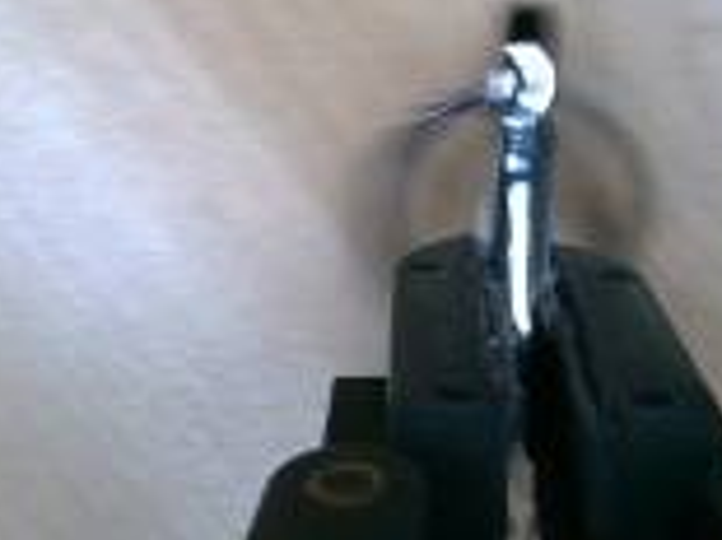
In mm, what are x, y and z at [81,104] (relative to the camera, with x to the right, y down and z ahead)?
(-34, -20, 127)

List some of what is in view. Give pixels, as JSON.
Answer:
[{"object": "key ring", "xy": [514, 141]}]

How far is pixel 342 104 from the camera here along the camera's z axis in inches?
4.82

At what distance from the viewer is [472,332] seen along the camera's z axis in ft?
0.277

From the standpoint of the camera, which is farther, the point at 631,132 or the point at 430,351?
the point at 631,132

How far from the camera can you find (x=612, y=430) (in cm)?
7.1

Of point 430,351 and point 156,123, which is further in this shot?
point 156,123

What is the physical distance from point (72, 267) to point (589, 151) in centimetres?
6.4

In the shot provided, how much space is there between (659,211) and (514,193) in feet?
0.119

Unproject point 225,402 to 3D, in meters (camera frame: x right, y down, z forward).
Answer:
(-0.016, 0.016, 0.124)

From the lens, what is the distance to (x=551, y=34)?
11.9 centimetres

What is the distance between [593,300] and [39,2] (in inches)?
3.15

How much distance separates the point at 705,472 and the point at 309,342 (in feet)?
0.198

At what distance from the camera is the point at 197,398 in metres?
0.124

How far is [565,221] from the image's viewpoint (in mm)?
119

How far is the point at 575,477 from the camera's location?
3.09 inches

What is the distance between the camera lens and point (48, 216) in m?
0.127
